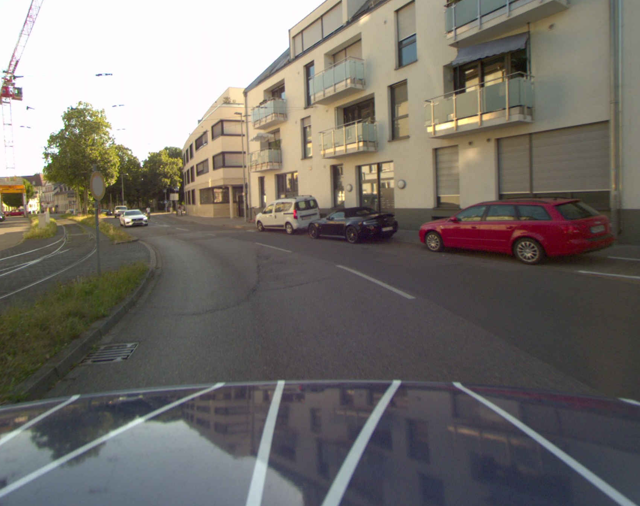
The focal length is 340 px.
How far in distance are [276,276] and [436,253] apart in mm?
4869

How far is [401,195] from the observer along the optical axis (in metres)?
15.1

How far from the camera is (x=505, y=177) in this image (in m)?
12.0

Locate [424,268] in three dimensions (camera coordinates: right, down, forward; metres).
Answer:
(2.60, 0.34, 9.29)

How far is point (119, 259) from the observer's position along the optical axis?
11138mm

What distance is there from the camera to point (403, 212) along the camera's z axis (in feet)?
49.9

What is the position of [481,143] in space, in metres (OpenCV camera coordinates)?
(5.50, -3.84, 12.22)

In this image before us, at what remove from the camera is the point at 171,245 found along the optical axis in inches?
565

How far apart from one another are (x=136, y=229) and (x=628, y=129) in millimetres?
26600

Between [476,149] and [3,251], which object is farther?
[3,251]

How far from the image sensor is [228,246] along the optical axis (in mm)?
13291

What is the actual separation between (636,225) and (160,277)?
39.5 ft

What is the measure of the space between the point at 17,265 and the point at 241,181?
73.9 feet

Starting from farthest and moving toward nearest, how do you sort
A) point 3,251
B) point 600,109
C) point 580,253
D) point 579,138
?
point 3,251
point 579,138
point 600,109
point 580,253

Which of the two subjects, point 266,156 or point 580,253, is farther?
point 266,156

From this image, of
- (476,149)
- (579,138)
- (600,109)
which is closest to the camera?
(600,109)

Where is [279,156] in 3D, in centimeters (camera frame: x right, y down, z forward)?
(-284, -648, 2223)

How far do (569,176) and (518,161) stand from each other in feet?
4.76

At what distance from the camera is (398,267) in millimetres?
9422

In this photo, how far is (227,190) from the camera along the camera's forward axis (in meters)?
36.9

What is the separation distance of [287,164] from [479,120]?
1317 cm

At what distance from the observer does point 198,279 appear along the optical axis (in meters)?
7.79

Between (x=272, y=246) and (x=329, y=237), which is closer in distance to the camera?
(x=272, y=246)
